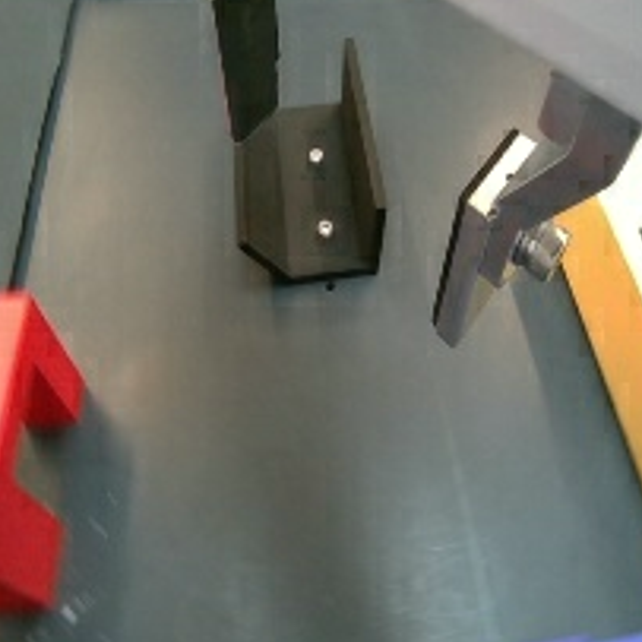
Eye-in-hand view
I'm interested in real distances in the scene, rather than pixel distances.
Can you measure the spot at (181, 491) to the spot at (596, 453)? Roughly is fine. 0.23 m
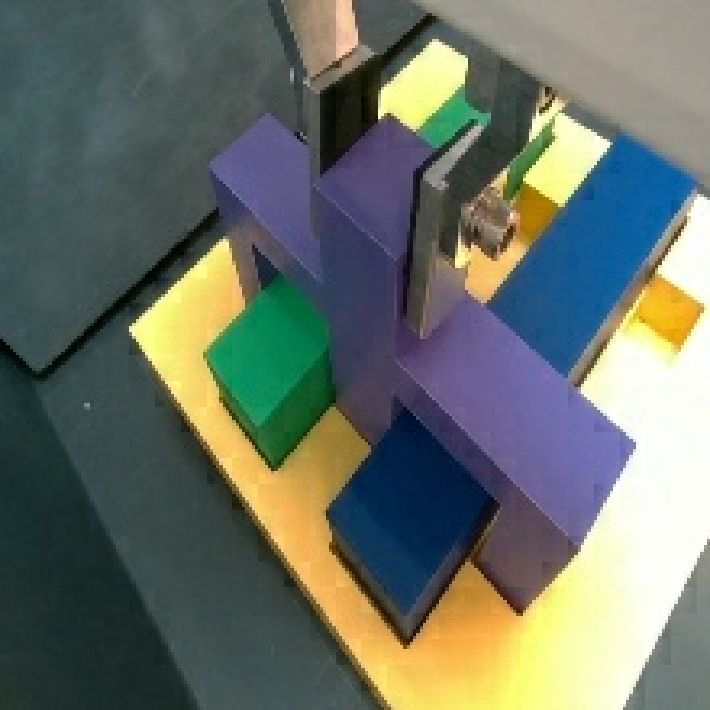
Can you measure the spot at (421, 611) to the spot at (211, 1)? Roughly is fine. 0.32 m
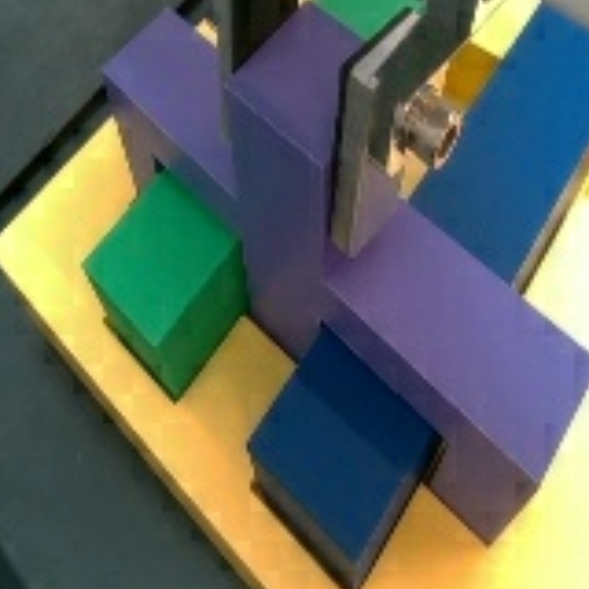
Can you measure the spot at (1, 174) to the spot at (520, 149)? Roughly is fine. 0.26 m
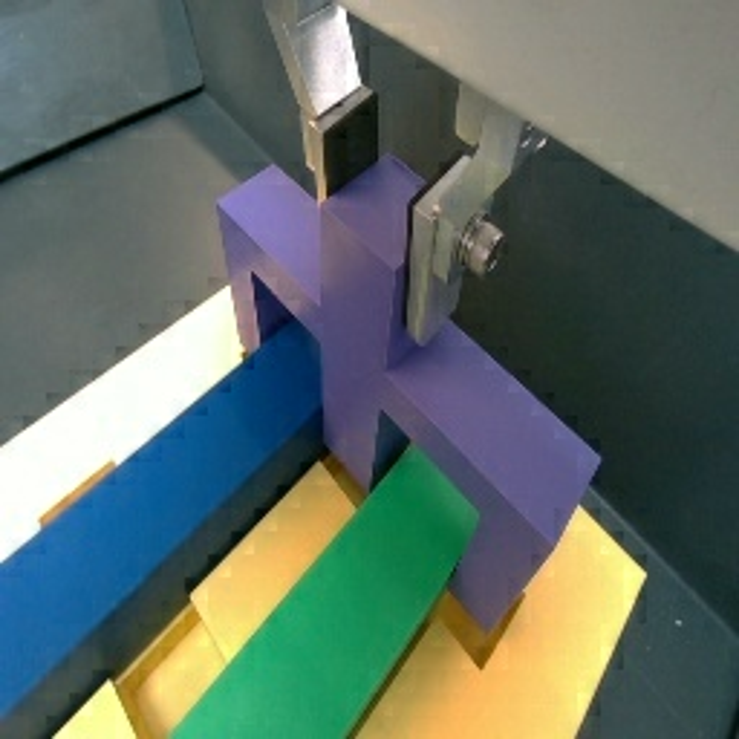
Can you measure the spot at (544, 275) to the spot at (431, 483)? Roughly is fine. 0.14 m
